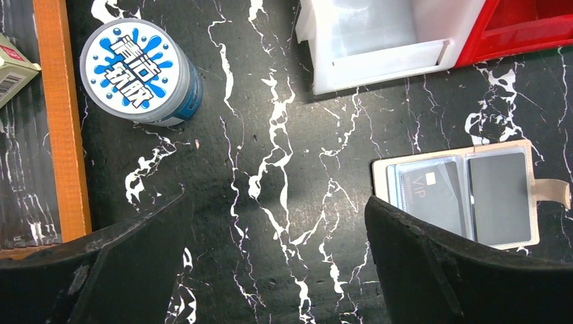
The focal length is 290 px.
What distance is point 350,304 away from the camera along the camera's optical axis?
278 millimetres

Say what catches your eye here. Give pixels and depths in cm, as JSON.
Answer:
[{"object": "blue-lidded can", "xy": [138, 71], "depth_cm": 18.5}, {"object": "dark VIP card", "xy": [432, 192], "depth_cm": 27.3}]

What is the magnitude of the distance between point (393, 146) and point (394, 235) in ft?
0.590

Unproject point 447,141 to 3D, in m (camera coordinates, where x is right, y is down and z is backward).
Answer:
(0.159, -0.022, -0.278)

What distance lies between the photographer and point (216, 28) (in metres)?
0.255

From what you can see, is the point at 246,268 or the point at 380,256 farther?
the point at 246,268

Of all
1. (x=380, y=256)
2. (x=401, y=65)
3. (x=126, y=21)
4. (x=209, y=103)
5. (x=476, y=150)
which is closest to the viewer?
(x=380, y=256)

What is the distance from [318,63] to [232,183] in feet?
0.414

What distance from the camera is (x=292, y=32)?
0.853 ft

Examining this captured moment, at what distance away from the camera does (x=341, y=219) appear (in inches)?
10.75

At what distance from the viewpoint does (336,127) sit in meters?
0.268

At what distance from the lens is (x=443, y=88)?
274 millimetres

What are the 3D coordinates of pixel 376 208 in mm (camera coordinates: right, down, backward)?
(43, 19, -131)

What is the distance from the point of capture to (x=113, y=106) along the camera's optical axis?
185mm

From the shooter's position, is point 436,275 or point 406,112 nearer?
point 436,275

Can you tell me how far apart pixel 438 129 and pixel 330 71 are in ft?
0.430

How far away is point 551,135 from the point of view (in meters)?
0.284

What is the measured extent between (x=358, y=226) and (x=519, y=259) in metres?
0.210
